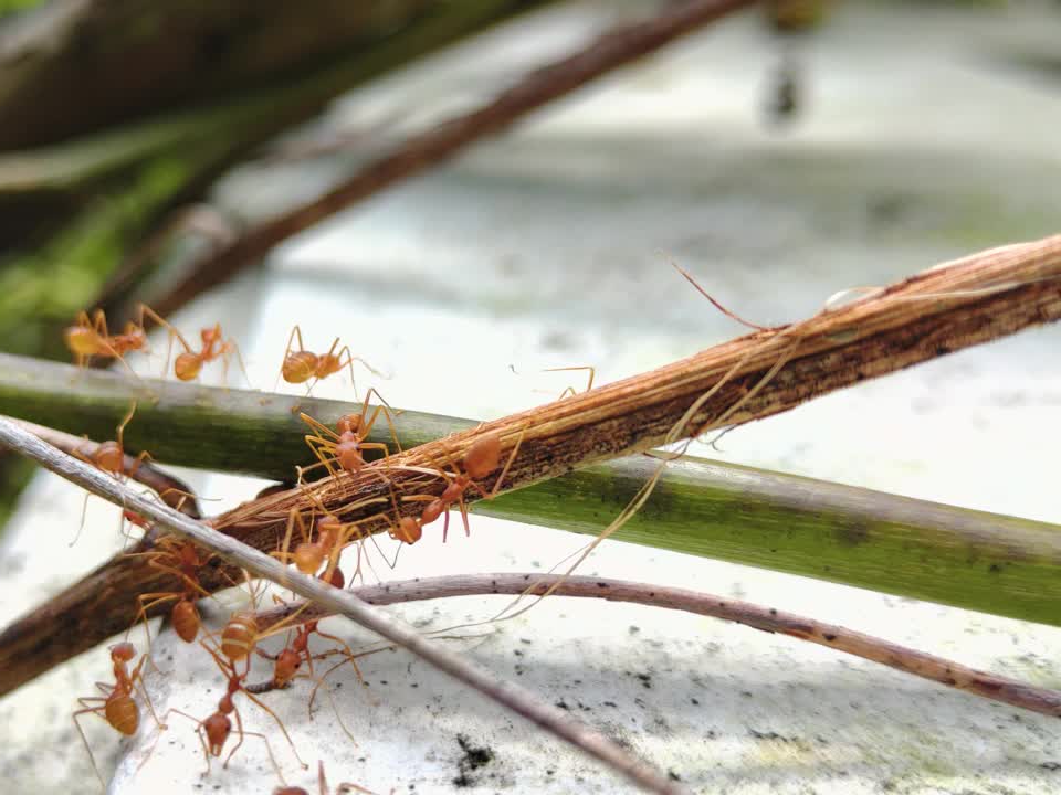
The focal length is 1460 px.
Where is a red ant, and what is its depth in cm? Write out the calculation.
Location: (235, 684)
Edges: (230, 763), (235, 614)
Size in pixels = sqrt((235 - 230)^2 + (763 - 614)^2) = 149 px
True size: about 1.2 cm
Distance from the camera = focal length * true size / size in pixels = 1460 * 1.2 / 149 = 11.8 cm
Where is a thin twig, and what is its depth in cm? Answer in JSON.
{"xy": [239, 553], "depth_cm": 9.9}
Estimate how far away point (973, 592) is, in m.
0.11
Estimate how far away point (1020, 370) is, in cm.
15.9
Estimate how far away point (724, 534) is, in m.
0.11
